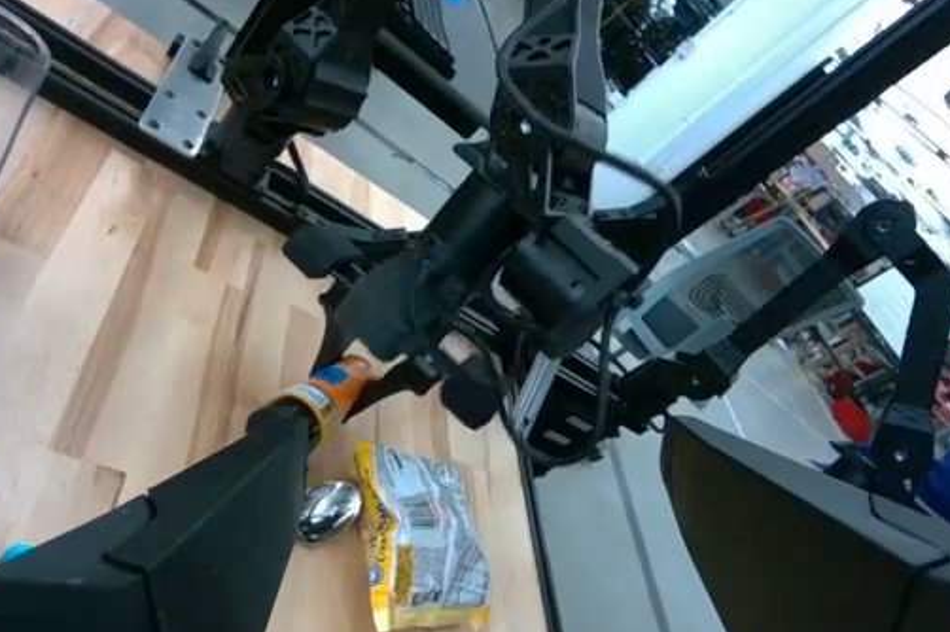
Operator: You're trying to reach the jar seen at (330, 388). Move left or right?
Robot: Left
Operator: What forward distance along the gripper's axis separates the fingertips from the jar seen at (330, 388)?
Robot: 299 mm
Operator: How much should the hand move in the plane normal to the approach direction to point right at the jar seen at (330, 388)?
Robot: Left 86 mm; down 130 mm
